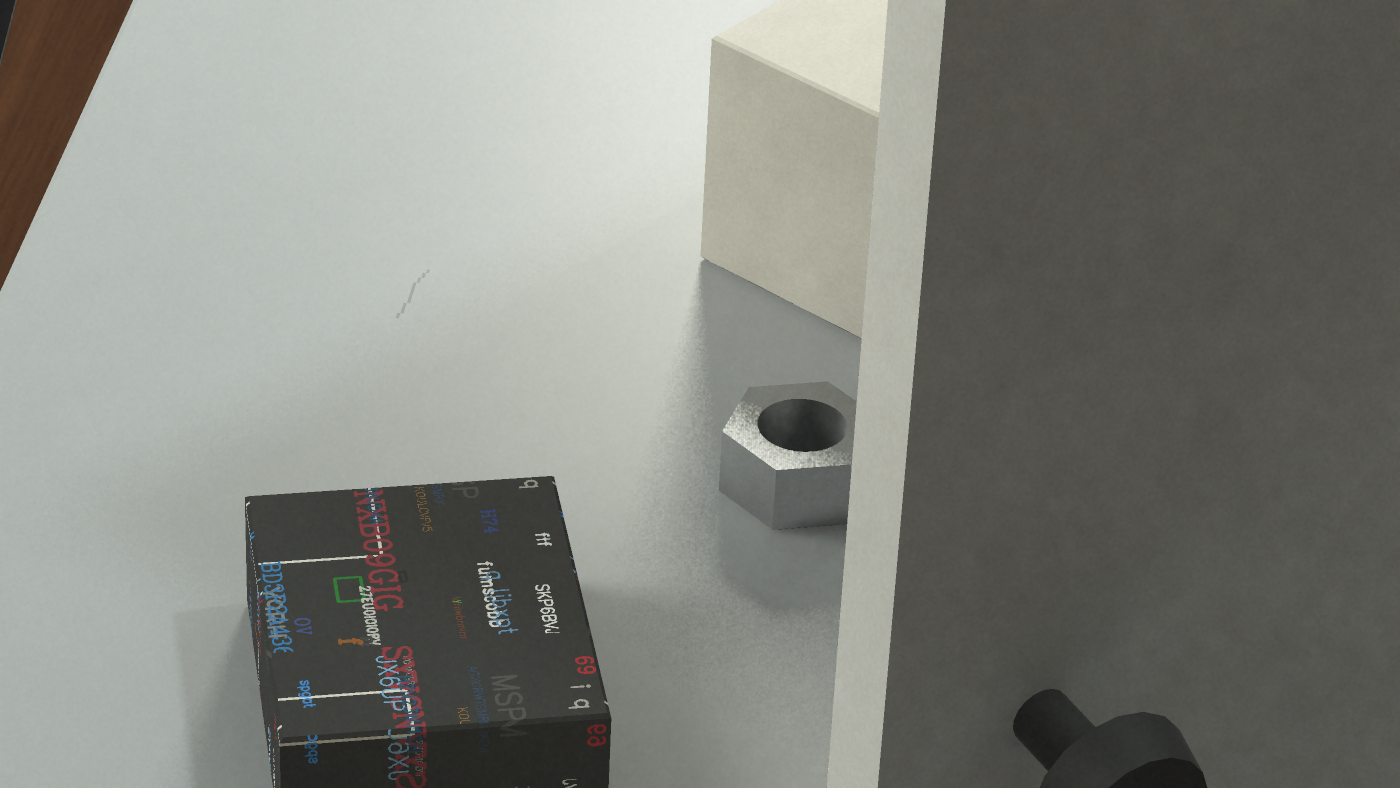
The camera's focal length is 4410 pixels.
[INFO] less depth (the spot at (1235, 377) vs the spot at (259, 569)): The spot at (1235, 377).
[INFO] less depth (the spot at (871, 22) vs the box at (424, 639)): The box at (424, 639).
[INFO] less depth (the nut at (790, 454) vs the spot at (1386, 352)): The spot at (1386, 352).
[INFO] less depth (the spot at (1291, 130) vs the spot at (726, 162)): The spot at (1291, 130).
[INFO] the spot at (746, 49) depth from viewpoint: 104.0 cm.
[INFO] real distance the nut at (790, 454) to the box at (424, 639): 11.7 cm.
